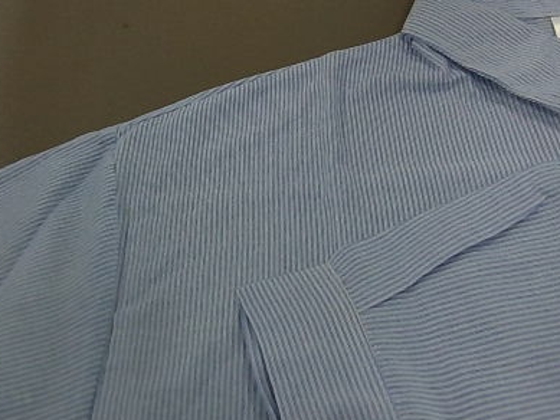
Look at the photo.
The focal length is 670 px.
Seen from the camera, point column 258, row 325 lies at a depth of 11.8in.
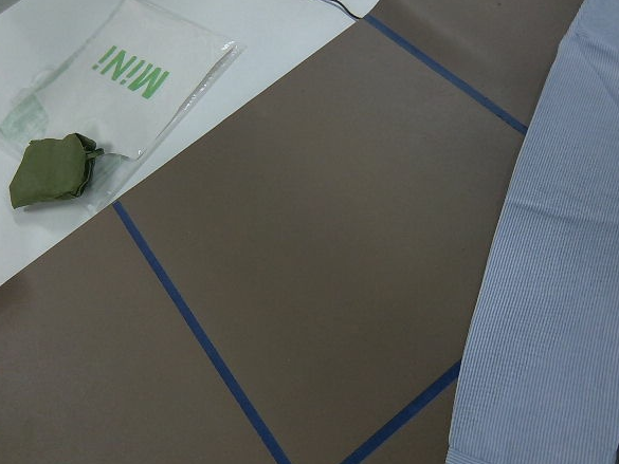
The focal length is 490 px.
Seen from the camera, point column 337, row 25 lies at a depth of 31.3in.
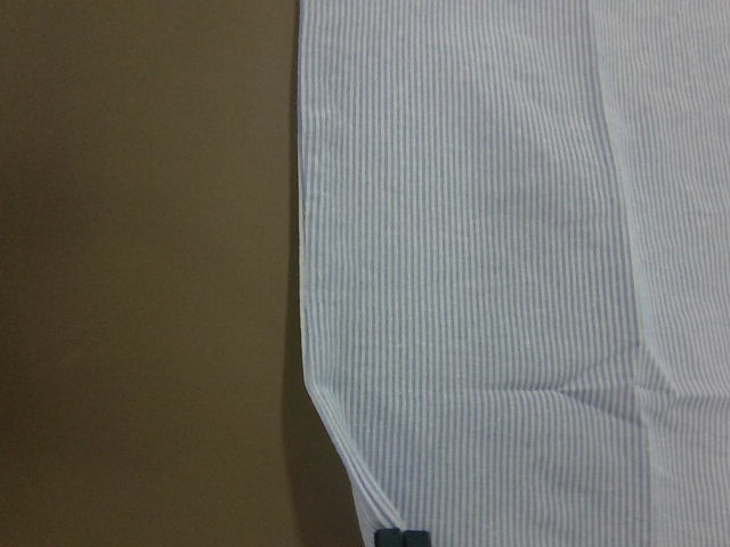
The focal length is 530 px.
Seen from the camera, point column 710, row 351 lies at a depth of 8.4in.
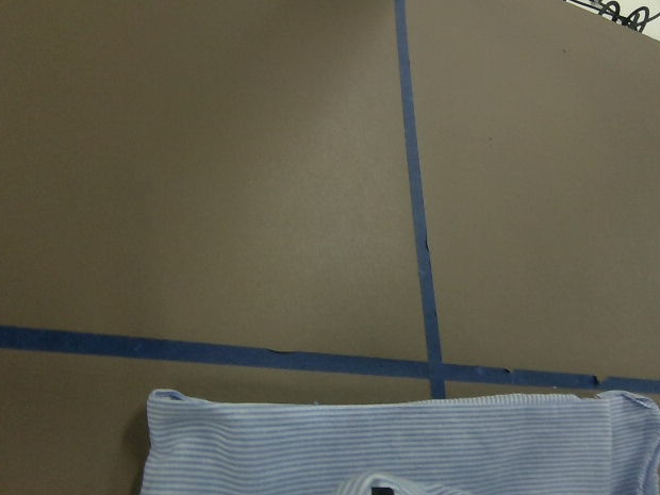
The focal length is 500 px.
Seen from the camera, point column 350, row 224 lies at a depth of 12.3in.
